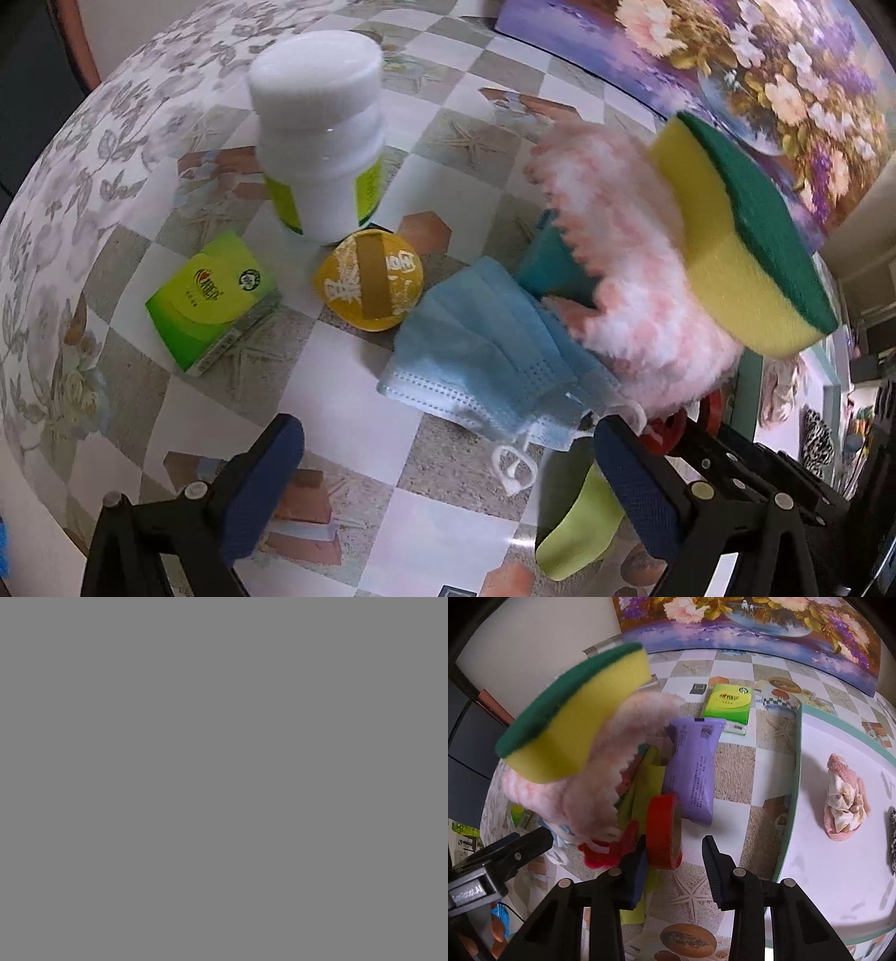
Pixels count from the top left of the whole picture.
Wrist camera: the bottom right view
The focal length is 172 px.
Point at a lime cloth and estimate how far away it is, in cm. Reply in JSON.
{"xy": [644, 782], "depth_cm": 14.0}
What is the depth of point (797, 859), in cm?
11.5
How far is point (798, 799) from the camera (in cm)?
13.0
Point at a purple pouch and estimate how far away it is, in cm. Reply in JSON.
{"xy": [694, 767], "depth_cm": 14.0}
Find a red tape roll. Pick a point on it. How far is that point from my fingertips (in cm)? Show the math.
Where the fingertips would meet: pixel (676, 841), depth ≈ 12.9 cm
Red tape roll: pixel (663, 834), depth ≈ 10.1 cm
Forward = object depth − fingertip depth = 10.1 − 12.9 = -2.8 cm
Right of the fingertips ≈ -0.8 cm
Down from the fingertips ≈ -1.2 cm
Distance = √(forward² + right² + down²) = √((-2.8)² + (-0.8)² + (-1.2)²) = 3.1 cm
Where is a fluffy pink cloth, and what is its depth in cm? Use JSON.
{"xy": [594, 792], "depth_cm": 8.8}
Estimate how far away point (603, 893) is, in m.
0.06
